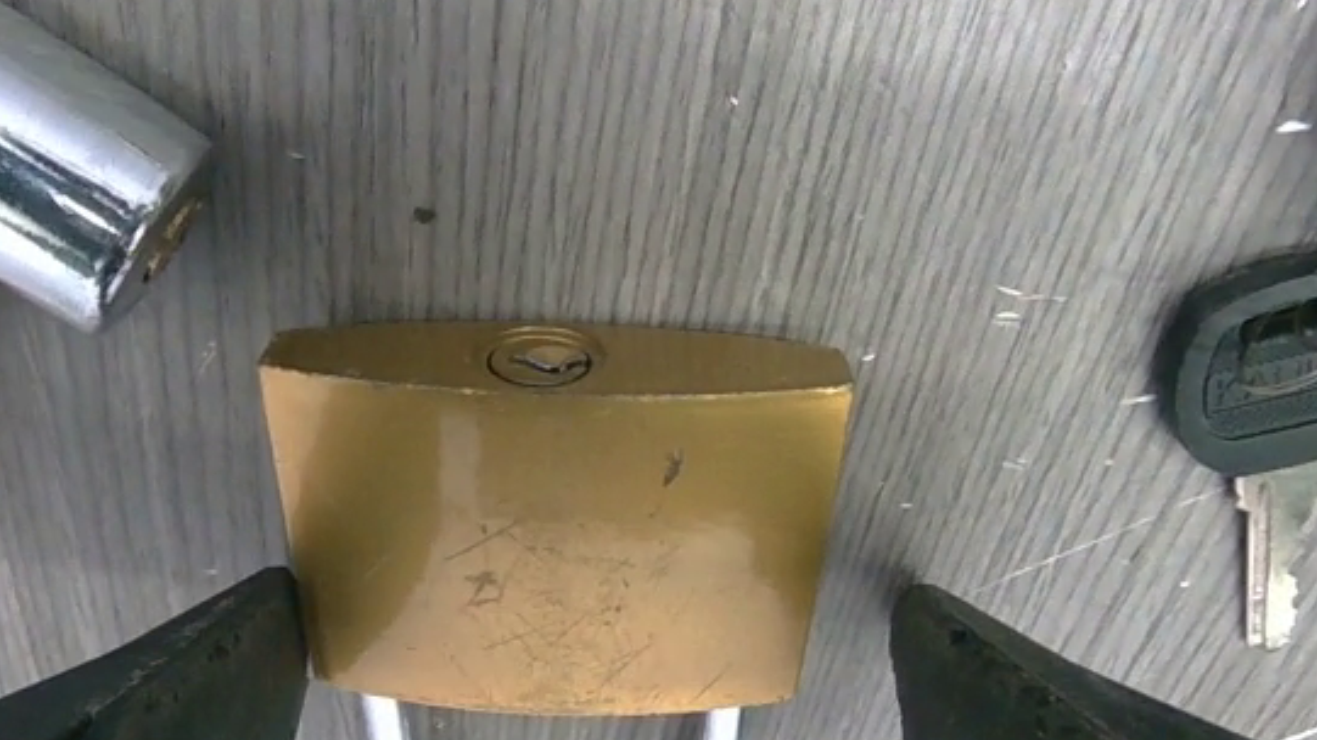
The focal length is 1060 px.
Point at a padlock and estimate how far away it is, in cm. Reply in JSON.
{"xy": [556, 483], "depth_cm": 11.8}
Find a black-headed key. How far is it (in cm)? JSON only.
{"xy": [1274, 407], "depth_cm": 12.5}
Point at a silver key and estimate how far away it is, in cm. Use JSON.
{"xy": [1274, 495], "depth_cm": 13.8}
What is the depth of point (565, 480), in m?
0.119
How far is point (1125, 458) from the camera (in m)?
0.137
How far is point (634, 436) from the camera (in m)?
0.116
